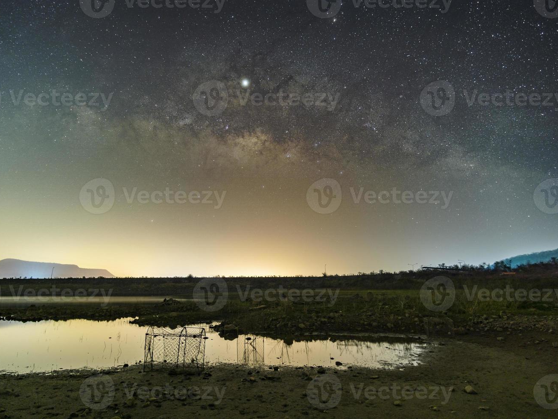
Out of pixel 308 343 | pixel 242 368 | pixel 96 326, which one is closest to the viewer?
pixel 242 368

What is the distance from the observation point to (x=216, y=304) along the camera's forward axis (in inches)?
1356

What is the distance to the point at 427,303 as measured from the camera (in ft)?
87.0

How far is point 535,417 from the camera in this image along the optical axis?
314 inches

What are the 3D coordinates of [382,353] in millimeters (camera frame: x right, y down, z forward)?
(4708, 6662, 15246)

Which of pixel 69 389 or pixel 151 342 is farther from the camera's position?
pixel 151 342

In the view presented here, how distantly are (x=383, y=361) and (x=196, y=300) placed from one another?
3379cm

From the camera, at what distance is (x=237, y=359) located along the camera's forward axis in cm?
1395

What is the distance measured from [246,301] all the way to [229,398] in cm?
2487

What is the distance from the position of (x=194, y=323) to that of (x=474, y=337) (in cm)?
1800

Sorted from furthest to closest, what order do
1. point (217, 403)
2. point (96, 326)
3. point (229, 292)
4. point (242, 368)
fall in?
point (229, 292) → point (96, 326) → point (242, 368) → point (217, 403)

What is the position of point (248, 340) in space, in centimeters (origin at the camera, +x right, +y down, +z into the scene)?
(-175, 736, 1806)

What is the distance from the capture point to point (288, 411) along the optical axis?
8104 mm

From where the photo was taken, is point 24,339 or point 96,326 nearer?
point 24,339

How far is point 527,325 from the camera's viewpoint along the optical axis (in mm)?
18674

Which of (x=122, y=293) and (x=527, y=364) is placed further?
(x=122, y=293)

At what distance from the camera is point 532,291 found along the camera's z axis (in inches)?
1417

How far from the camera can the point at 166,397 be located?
349 inches

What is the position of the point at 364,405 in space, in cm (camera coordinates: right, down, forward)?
(221, 514, 862)

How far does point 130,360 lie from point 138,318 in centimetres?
1432

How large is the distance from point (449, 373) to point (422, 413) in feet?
14.6

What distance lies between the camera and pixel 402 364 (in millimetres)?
13103

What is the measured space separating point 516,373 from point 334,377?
6.28m
